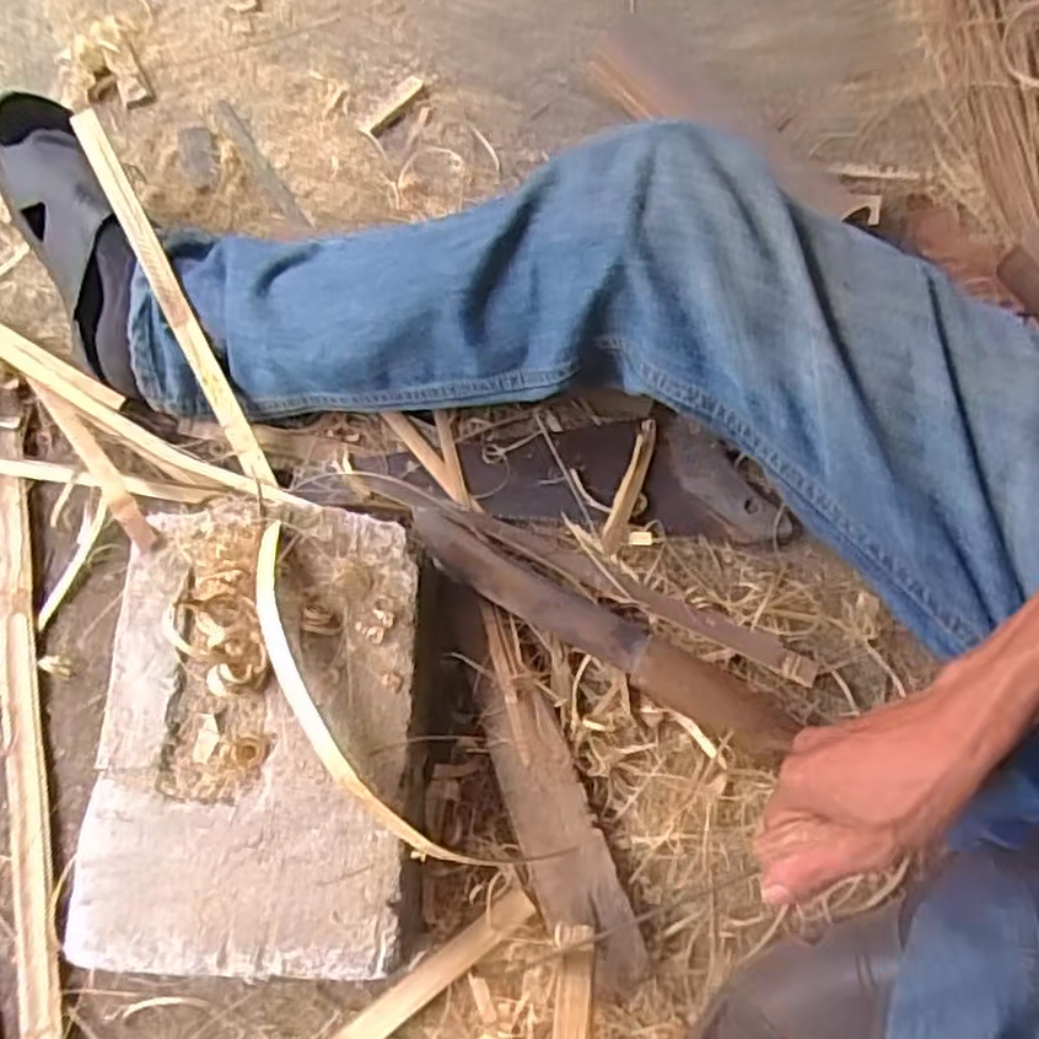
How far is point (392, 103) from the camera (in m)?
0.803
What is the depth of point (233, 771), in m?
0.510
